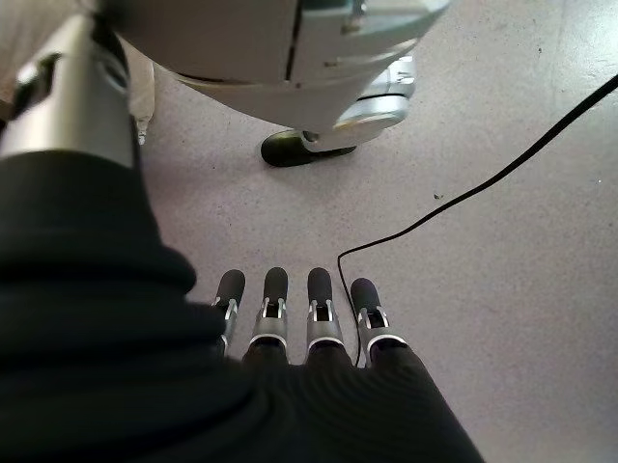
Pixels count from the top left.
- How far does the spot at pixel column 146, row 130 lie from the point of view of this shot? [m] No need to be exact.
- 0.64 metres
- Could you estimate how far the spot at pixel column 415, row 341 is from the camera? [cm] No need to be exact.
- 69 centimetres
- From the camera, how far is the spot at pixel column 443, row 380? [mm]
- 708 millimetres
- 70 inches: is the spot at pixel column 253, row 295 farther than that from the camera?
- no
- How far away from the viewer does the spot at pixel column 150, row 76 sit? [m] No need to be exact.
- 0.55 metres
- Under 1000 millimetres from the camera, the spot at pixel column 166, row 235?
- yes
